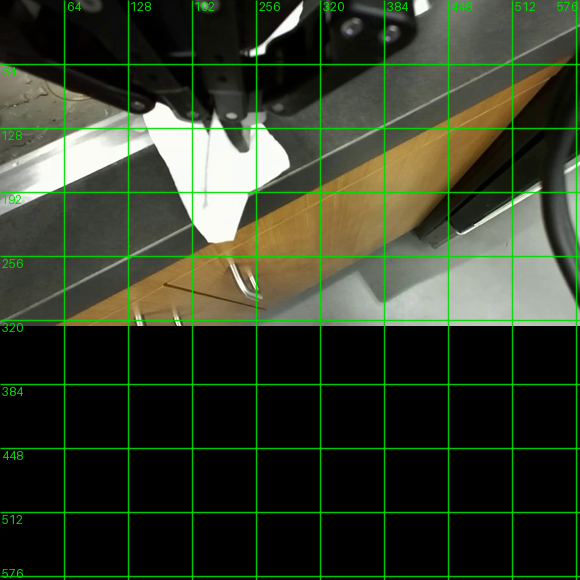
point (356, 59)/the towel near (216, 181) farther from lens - The towel near (216, 181)
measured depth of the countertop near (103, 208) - 7.0 inches
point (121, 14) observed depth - 2.9 inches
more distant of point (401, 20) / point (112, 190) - Point (112, 190)
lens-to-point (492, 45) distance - 8.0 inches
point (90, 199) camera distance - 7.1 inches
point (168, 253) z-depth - 7.2 inches
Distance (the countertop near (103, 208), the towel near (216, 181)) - 2.5 inches
